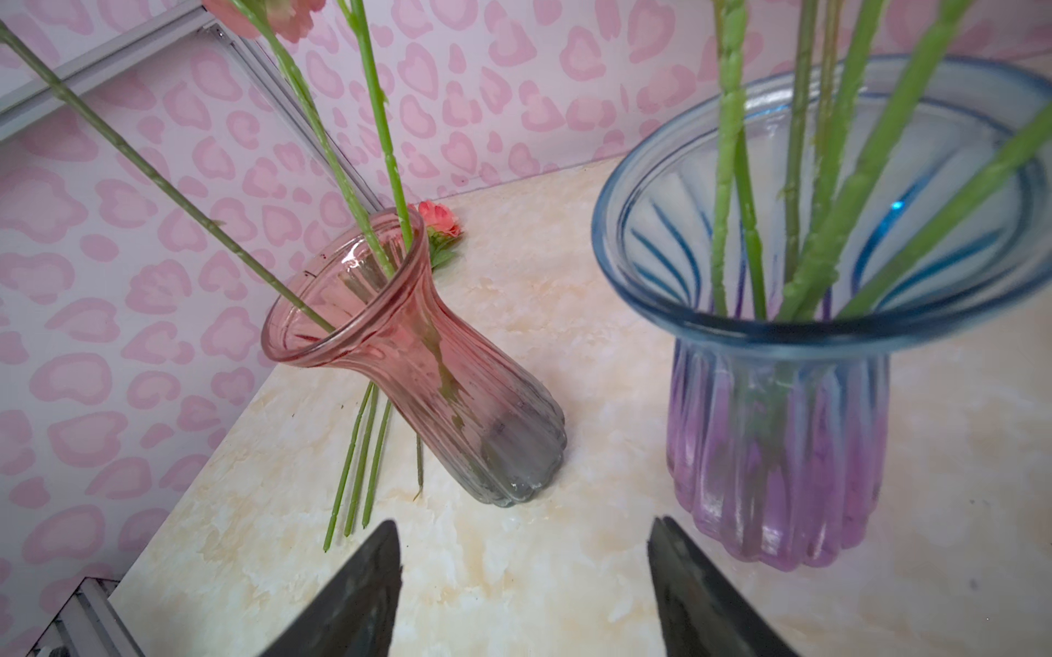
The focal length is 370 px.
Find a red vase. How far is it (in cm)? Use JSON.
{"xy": [484, 414], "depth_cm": 24.0}
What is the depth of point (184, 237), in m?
0.594
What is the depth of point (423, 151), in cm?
70.4
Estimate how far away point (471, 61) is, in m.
0.550
